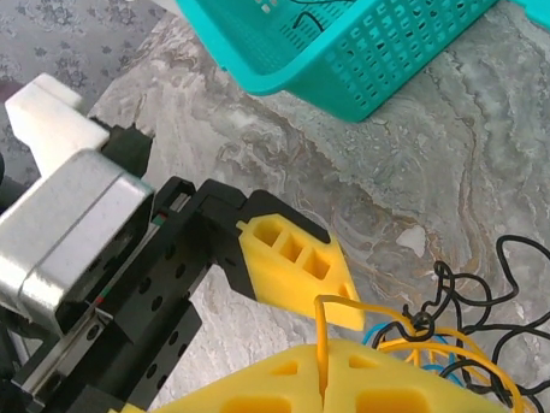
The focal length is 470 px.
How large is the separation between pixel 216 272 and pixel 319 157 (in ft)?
0.41

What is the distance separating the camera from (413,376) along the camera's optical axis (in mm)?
74

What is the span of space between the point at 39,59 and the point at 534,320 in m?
0.67

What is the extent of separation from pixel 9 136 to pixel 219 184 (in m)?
0.59

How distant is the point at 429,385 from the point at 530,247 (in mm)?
217

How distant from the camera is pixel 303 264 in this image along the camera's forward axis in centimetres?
19.2

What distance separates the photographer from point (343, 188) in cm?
34.8

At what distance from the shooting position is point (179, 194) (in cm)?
20.7

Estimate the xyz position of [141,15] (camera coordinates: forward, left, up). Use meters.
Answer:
(0.704, 0.198, 0.285)

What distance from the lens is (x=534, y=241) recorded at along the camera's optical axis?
25.1cm

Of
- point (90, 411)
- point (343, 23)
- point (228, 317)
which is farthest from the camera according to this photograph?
point (228, 317)

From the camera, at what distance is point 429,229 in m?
0.29

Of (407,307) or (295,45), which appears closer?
(407,307)

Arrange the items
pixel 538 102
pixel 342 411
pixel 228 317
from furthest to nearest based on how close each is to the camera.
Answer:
1. pixel 228 317
2. pixel 538 102
3. pixel 342 411

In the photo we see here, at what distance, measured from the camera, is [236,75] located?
0.989 feet

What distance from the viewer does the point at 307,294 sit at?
19.7 centimetres

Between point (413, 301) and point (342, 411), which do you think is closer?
point (342, 411)

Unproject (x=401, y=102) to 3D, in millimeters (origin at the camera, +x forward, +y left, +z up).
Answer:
(349, -96, 79)

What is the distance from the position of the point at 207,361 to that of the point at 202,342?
17 mm

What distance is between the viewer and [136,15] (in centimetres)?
70.0

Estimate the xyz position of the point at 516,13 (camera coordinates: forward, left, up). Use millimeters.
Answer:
(320, -175, 140)

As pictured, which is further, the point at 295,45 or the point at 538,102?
the point at 295,45
